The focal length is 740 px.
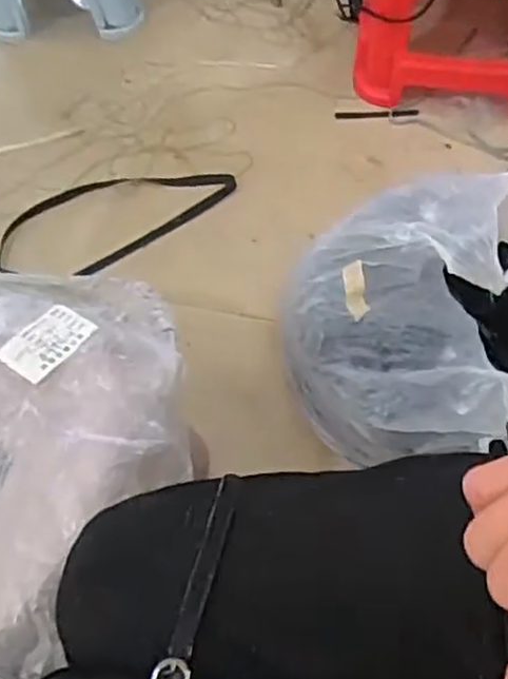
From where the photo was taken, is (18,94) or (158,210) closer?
(158,210)

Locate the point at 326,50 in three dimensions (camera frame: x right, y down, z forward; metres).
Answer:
(0.117, -0.468, 1.167)

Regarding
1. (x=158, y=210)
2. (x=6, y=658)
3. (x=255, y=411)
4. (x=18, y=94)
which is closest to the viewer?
(x=6, y=658)

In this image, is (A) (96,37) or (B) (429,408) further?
(A) (96,37)

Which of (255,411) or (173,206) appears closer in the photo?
(255,411)

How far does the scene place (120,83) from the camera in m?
1.16

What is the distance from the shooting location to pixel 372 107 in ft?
3.63

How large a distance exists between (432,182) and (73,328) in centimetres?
35.4

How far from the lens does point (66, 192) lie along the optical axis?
1.03m

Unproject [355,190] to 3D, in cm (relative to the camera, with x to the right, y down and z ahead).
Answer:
(14.6, -21.4, 104.4)

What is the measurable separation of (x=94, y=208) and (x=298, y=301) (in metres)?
0.43

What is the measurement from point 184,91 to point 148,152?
0.14m

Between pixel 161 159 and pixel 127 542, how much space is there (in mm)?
749

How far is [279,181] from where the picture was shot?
40.55 inches

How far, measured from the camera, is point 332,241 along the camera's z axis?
682 mm

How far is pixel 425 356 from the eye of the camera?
2.182 ft

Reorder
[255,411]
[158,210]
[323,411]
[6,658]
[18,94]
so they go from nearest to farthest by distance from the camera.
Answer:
[6,658] < [323,411] < [255,411] < [158,210] < [18,94]

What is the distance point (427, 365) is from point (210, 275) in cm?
37.0

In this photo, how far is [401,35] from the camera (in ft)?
3.36

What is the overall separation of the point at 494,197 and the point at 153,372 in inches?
13.44

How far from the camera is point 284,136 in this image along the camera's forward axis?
1.10 metres

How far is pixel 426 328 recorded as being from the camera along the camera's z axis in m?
0.67

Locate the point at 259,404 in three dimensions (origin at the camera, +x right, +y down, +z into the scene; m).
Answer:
(0.008, 0.070, 0.831)
